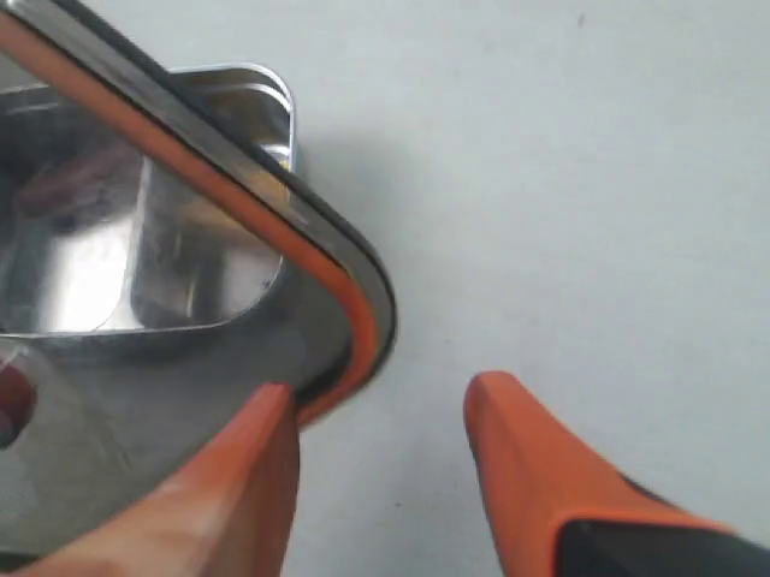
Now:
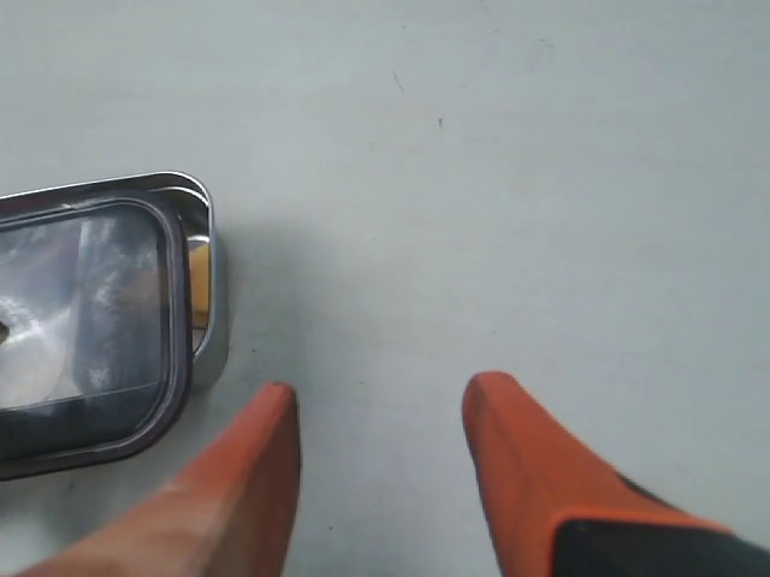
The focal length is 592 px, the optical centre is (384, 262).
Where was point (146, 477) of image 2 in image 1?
[206, 410]
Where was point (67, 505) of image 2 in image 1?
[124, 427]
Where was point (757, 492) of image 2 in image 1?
out of view
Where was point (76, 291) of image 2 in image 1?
[141, 194]
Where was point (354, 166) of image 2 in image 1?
[463, 74]
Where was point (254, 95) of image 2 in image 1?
out of view
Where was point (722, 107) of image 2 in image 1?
out of view
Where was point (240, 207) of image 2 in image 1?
[324, 114]
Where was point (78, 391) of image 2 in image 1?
[137, 314]
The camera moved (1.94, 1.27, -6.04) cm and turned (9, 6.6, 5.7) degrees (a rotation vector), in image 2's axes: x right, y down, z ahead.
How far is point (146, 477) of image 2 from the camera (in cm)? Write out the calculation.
Match in image 1: (206, 410)
Lens distortion: small
With the camera's turn undone = (206, 410) rotated by (-9, -6.6, -5.7) degrees = (138, 545)
Disparity in y = 545 − 477 = 68 px
Pixels from centre = 545 − 262 = 283 px
Depth = (focal length × move down − pixels from centre × move ahead) ÷ disparity = (592 × 1.27 − 283 × (-6.04)) ÷ 68 = (751.84 − (-1709.32)) ÷ 68 = 2461.16 ÷ 68 = 36.2 cm
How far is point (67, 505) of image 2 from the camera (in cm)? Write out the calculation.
Match in image 1: (124, 427)
Lens distortion: small
With the camera's turn undone = (124, 427) rotated by (-9, -6.6, -5.7) degrees = (43, 579)
Disparity in y = 579 − 505 = 74 px
Pixels from centre = 579 − 262 = 317 px
Depth = (focal length × move down − pixels from centre × move ahead) ÷ disparity = (592 × 1.27 − 317 × (-6.04)) ÷ 74 = (751.84 − (-1914.68)) ÷ 74 = 2666.52 ÷ 74 = 36.0 cm
